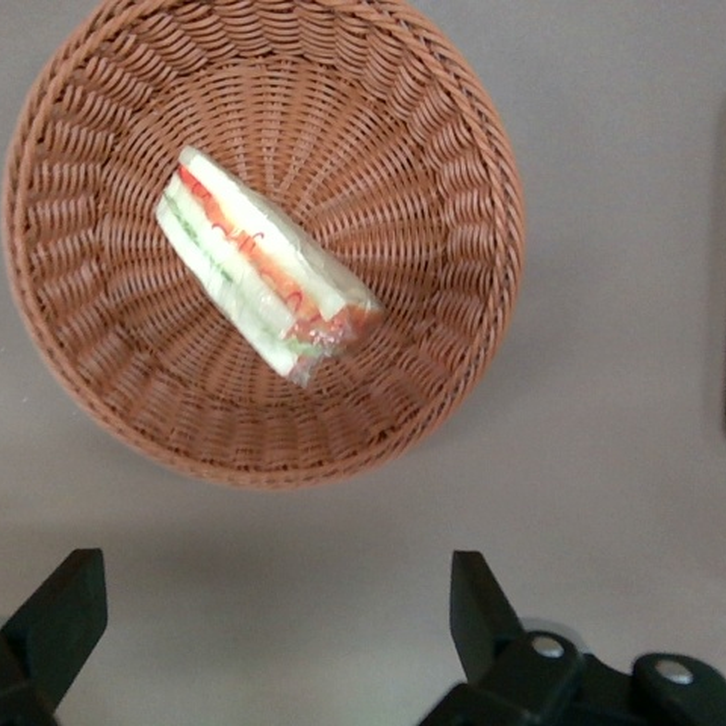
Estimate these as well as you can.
**Question:** What does the sandwich at x=260, y=286 measure across (cm)? Spell it out.
**Answer:** Six centimetres.

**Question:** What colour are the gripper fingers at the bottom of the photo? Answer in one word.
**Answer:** Black

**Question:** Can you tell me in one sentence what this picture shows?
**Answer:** A wrapped white-bread sandwich lies in a round, reddish-brown woven basket on a plain grey surface, with two black gripper fingers at the bottom of the view.

**Question:** For my depth test, please say which of the sandwich at x=260, y=286 and the basket at x=79, y=195 is the farther object.
**Answer:** The basket.

